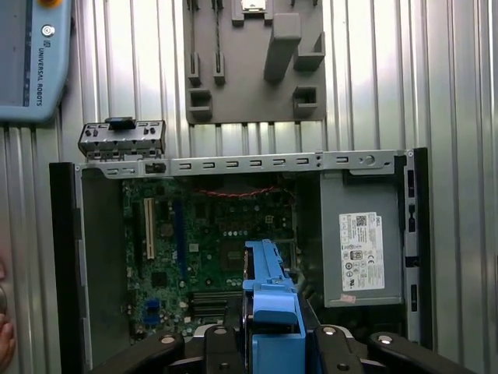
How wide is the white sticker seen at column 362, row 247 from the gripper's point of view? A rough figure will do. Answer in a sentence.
It measures about 4 cm.
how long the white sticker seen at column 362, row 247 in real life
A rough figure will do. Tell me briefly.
Probably 8 cm.
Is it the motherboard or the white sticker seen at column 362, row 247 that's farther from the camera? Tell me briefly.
the motherboard
